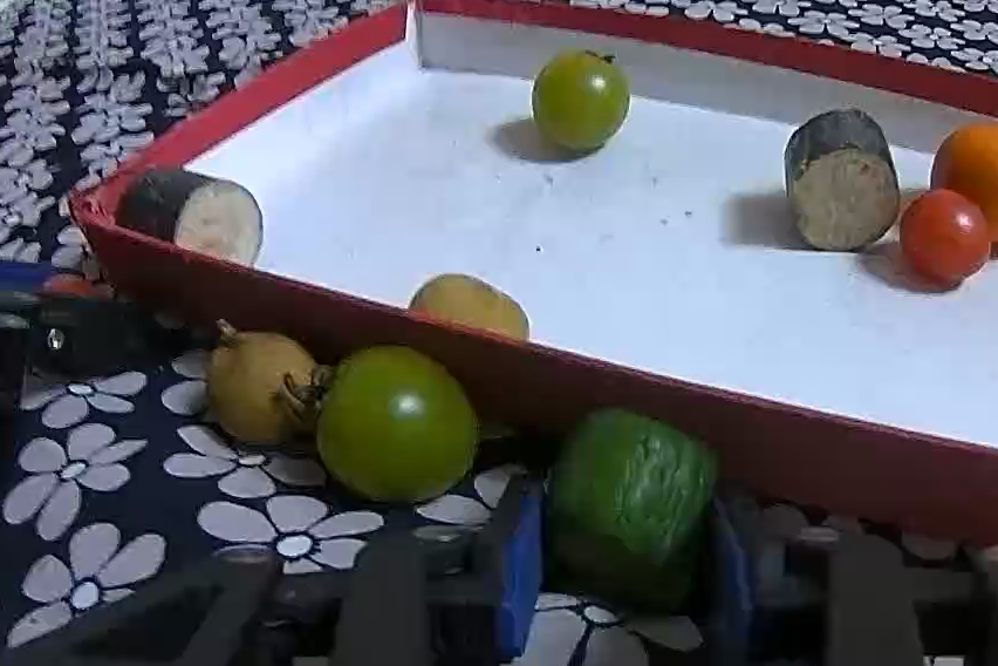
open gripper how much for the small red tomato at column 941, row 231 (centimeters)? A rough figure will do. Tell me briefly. I'd say 3cm.
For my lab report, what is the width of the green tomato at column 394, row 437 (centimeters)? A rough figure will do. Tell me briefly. 3cm, roughly.
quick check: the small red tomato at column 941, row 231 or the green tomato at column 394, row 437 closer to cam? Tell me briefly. Going with the green tomato.
